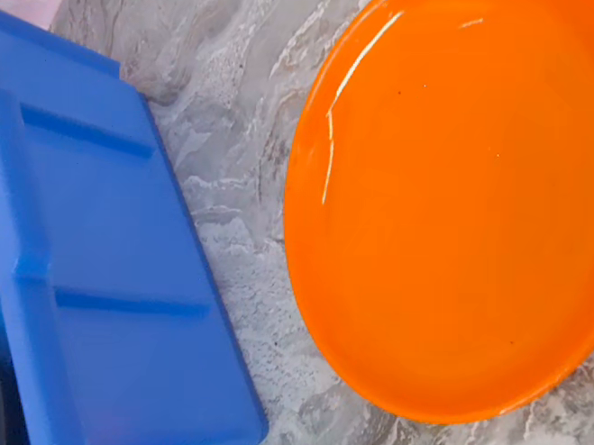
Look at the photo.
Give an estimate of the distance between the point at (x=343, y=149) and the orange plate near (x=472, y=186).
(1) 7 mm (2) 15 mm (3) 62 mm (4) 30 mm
3
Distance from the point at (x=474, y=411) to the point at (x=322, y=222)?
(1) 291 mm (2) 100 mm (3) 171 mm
2
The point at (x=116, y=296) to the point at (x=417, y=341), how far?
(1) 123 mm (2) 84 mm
1
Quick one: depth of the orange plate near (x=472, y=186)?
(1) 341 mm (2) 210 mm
2
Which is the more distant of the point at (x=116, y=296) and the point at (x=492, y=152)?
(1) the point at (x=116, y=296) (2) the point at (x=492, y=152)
1
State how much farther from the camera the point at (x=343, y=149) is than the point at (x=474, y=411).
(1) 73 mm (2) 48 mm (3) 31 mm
1
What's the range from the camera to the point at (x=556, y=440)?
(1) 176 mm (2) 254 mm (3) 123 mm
1
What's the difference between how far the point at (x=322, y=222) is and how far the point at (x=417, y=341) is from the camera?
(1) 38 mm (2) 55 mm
1
